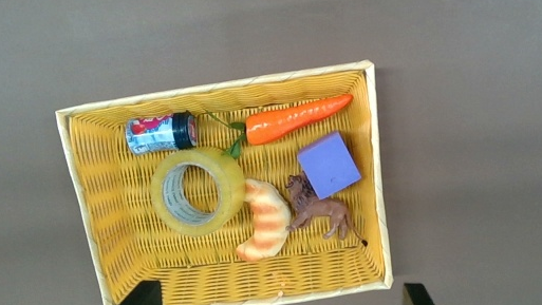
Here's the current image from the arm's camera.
> Turn the image a quarter turn anticlockwise: which of the tape or the carrot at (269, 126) is then nearer the left-hand edge?
The carrot
> In a mirror-image copy of this photo, is the tape to the right or left of the carrot?
Right
> If the wrist camera rolled 180 degrees about its lens axis, on which side of the purple block at (325, 160) would the tape appear, right or left?
Right
